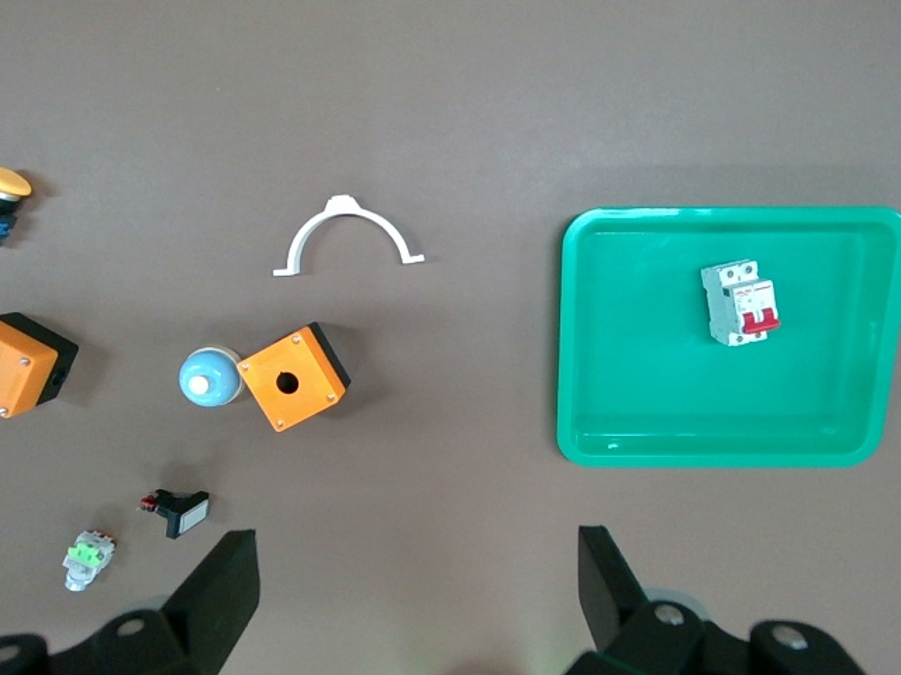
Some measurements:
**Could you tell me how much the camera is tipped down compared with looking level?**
79°

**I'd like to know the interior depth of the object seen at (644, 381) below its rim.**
3cm

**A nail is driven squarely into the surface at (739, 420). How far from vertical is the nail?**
6°

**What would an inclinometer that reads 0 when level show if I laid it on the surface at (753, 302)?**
9°

